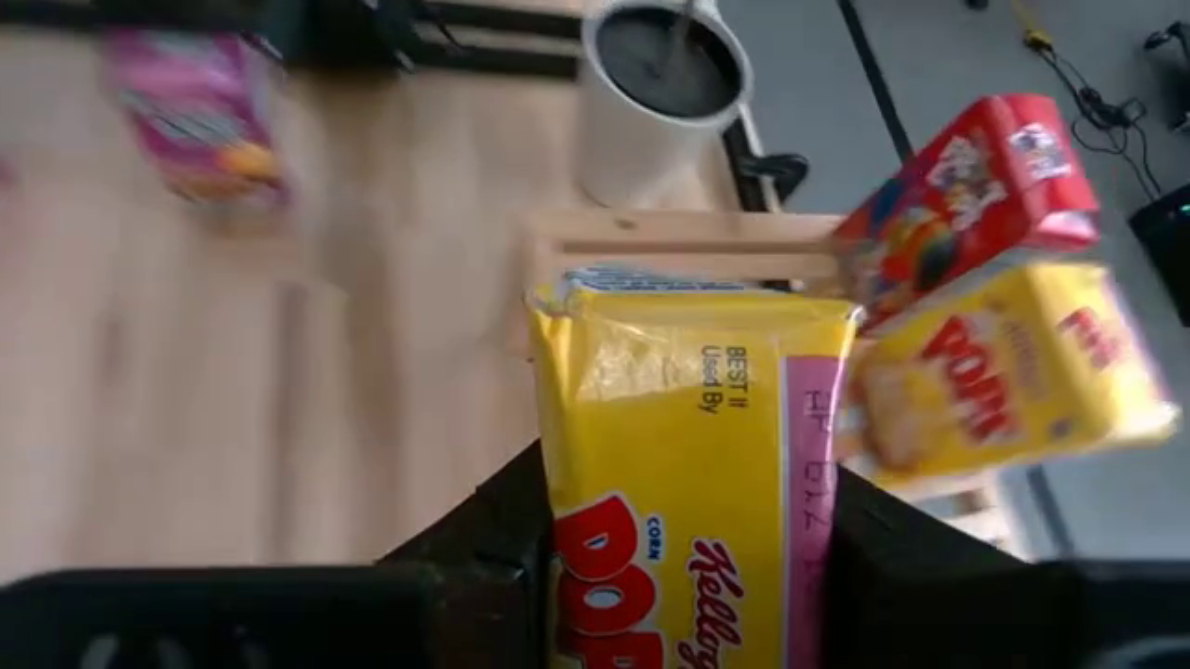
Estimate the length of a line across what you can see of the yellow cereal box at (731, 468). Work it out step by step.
Real span ≈ 3.2 cm
Opposite edges: (547, 468), (832, 468)
Span in the image = 832 − 547 = 285 px
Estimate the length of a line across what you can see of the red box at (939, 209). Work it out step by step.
Real span ≈ 12.5 cm
Opposite edges: (836, 250), (1077, 157)
Span in the image = √((1077 − 836)² + (250 − 157)²) = 258 px
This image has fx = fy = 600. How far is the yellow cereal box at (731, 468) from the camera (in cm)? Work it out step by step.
Depth = focal length × real span / span in the image = 600 × 3.2 / 285 = 6.7 cm
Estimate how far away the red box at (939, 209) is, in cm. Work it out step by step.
Depth = focal length × real span / span in the image = 600 × 12.5 / 258 = 29.1 cm
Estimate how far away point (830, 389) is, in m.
0.067
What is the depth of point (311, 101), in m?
0.517
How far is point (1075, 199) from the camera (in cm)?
25.1
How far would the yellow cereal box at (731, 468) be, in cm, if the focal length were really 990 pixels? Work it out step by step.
Depth = focal length × real span / span in the image = 990 × 3.2 / 285 = 11.1 cm
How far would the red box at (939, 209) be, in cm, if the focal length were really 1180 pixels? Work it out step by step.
Depth = focal length × real span / span in the image = 1180 × 12.5 / 258 = 57.2 cm
